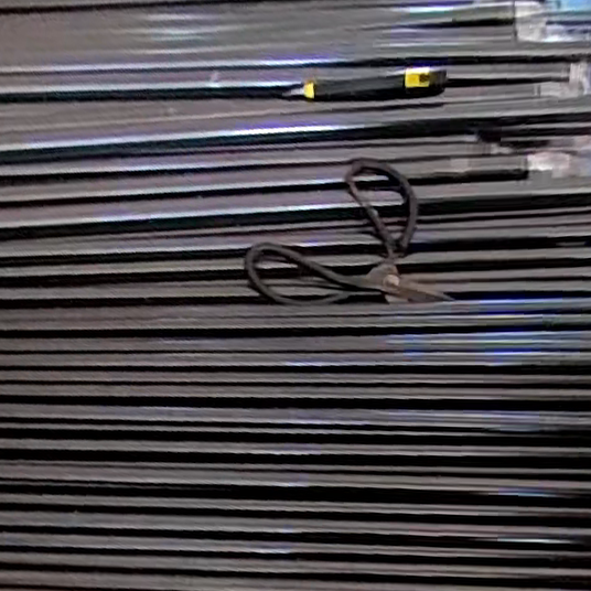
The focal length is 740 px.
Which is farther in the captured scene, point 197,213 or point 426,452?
point 197,213

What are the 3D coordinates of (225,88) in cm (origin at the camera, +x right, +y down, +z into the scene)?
(-6.7, -19.9, 73.1)

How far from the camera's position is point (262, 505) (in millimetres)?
468

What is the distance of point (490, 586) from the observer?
0.436 m

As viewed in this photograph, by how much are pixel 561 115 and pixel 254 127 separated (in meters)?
0.304

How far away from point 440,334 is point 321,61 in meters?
0.344

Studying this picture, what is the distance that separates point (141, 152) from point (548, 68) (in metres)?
0.418

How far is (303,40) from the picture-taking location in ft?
2.591

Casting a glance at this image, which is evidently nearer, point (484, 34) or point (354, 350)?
point (354, 350)

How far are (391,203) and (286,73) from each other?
0.184 meters

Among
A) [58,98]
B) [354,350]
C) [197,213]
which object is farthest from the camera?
[58,98]

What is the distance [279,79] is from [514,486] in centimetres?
45.7

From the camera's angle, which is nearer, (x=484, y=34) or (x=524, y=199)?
(x=524, y=199)

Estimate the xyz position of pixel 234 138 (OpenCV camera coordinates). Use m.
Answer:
(-0.056, -0.145, 0.695)

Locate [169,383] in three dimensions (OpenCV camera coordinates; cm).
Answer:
(-8.7, 6.1, 51.6)

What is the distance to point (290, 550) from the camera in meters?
0.454

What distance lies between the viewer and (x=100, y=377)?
0.521 metres

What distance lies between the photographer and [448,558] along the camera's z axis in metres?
0.448

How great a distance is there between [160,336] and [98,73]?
0.310 meters

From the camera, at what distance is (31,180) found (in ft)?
2.246

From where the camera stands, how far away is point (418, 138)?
2.325 feet

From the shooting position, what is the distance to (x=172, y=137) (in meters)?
0.695

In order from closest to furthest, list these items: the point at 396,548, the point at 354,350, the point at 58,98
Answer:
the point at 396,548
the point at 354,350
the point at 58,98
